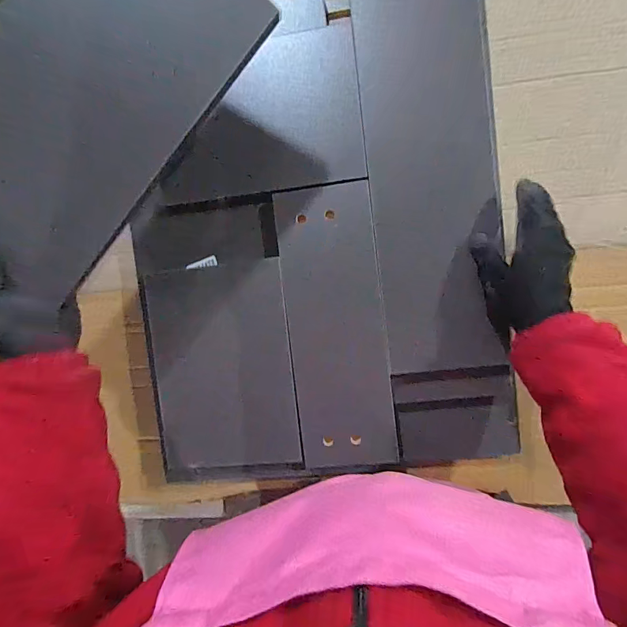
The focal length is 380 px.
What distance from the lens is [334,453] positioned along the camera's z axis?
45.5cm

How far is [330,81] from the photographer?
0.43 m

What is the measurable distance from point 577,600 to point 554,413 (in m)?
0.18

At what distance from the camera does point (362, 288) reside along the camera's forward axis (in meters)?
0.45

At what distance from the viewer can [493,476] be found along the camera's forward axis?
0.47 m

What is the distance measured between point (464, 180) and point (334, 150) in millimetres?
150

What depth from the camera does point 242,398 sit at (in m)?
0.46

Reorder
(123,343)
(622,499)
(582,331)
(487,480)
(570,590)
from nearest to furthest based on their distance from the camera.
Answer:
(570,590) < (622,499) < (582,331) < (487,480) < (123,343)

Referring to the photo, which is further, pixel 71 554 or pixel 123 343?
pixel 123 343

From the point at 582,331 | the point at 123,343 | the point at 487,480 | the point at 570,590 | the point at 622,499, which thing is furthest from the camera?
the point at 123,343

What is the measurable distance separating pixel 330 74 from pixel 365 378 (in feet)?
1.16

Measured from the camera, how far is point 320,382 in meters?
0.46

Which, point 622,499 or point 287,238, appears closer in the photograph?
point 622,499

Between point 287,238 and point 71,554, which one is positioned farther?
point 287,238

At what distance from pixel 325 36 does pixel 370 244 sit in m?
0.24

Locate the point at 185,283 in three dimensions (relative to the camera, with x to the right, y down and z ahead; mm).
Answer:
(-161, -37, 473)

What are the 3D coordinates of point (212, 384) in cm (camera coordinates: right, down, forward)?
(-12.4, 8.7, 46.4)

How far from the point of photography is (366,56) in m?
0.42

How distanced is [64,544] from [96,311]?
0.28 metres

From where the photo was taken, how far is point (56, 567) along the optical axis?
0.28 meters

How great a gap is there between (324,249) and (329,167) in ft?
0.31

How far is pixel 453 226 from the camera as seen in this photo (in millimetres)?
422

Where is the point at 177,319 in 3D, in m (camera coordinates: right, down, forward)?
(-0.168, 0.007, 0.465)
